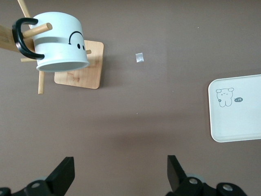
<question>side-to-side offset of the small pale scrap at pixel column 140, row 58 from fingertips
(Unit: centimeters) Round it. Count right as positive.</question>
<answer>4</answer>
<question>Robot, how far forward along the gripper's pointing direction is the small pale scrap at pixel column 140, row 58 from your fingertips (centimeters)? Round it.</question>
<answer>39</answer>
